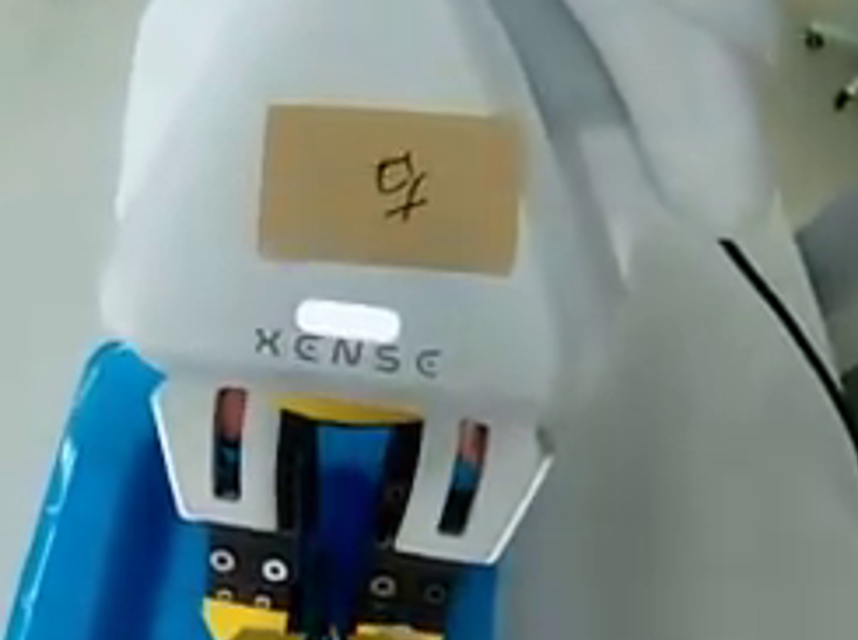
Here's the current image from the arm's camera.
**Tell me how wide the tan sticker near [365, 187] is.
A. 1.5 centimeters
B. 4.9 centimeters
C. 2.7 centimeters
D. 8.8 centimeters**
A

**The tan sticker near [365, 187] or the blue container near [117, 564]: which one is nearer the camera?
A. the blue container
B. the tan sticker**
B

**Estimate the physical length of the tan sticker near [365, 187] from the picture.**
2.5 centimeters

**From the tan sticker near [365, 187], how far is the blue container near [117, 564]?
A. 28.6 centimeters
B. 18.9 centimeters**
B

